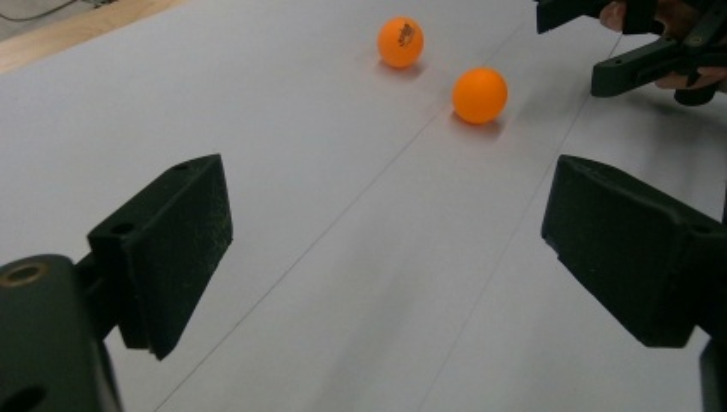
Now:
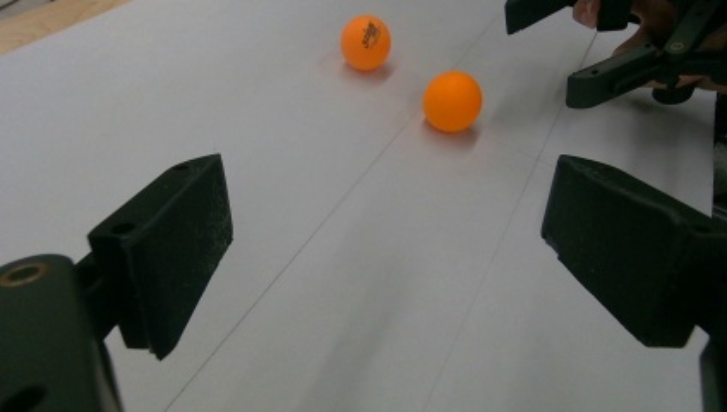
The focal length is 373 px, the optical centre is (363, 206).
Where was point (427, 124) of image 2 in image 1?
[455, 116]
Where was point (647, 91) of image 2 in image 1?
[669, 94]
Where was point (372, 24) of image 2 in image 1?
[408, 25]
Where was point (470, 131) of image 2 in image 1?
[495, 123]
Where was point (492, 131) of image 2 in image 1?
[516, 125]
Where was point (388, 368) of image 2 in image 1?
[412, 322]
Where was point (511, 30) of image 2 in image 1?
[541, 29]
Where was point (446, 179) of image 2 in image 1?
[471, 166]
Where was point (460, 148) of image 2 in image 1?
[484, 139]
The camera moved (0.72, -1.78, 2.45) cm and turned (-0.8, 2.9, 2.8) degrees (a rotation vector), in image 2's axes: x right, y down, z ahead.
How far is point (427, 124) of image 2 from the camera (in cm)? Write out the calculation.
Match in image 1: (455, 116)
Lens distortion: small
Without the rotation = (455, 116) rotated by (0.8, -2.9, -2.8) degrees = (431, 108)
Shift in y = 108 - 124 = -16 px
Pixels from centre = 108 - 206 = -98 px
Depth = (focal length * move down - pixels from centre * move ahead) / shift = (373 * (-1.78) - (-98) * 2.45) / (-16) = (-663.94 - (-240.1)) / (-16) = -423.84 / (-16) = 26.5 cm
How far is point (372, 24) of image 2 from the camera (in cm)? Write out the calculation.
Match in image 1: (408, 25)
Lens distortion: small
Without the rotation = (408, 25) rotated by (0.8, -2.9, -2.8) degrees = (380, 18)
Shift in x = 380 - 372 = 8 px, too small to triangulate
Depth by eye: about 27.8 cm
